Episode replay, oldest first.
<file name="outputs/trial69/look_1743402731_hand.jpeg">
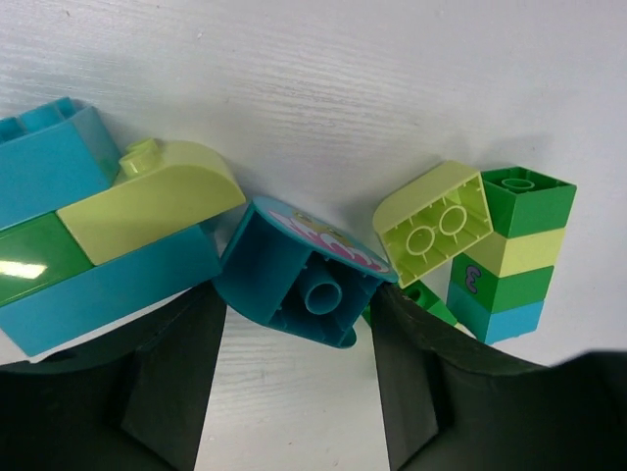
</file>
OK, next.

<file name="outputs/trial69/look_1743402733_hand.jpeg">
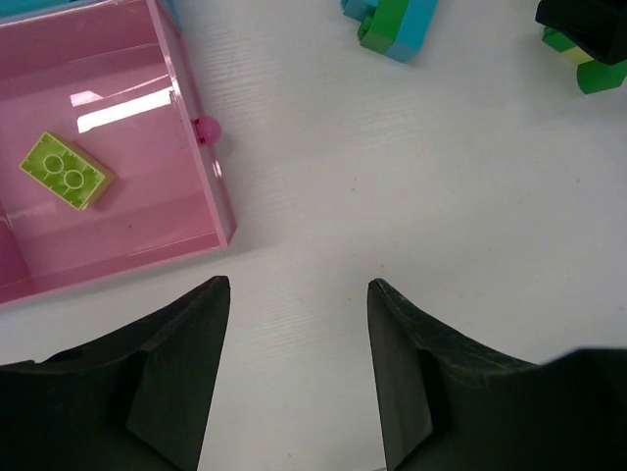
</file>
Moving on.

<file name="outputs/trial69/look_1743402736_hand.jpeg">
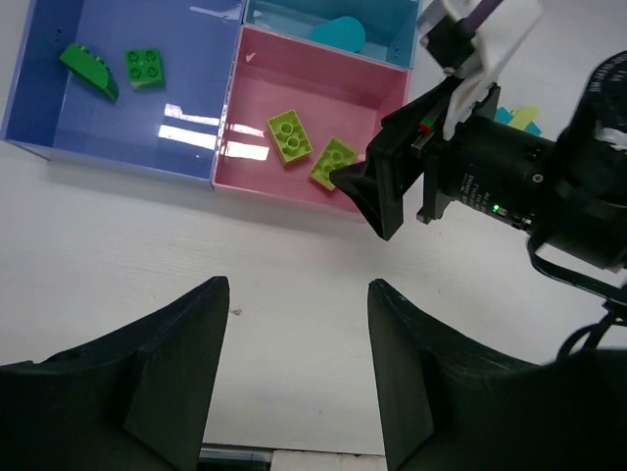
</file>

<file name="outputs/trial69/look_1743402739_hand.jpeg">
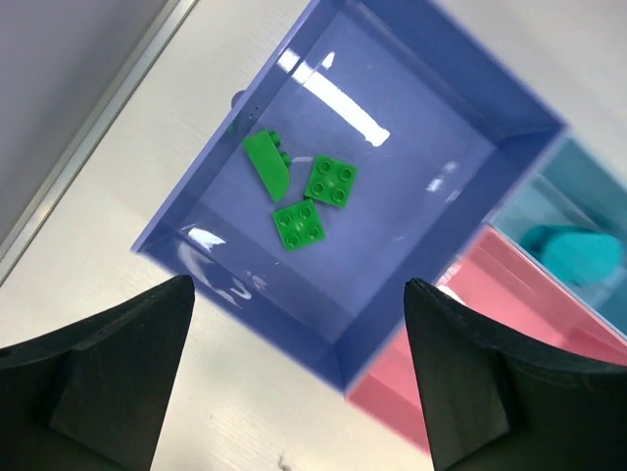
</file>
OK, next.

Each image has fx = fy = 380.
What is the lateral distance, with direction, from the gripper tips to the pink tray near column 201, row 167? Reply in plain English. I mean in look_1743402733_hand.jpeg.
Looks like 2.3 inches left.
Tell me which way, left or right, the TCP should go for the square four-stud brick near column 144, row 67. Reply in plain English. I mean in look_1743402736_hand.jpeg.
I'd say left.
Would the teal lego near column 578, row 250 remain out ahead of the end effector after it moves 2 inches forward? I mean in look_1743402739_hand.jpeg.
Yes.
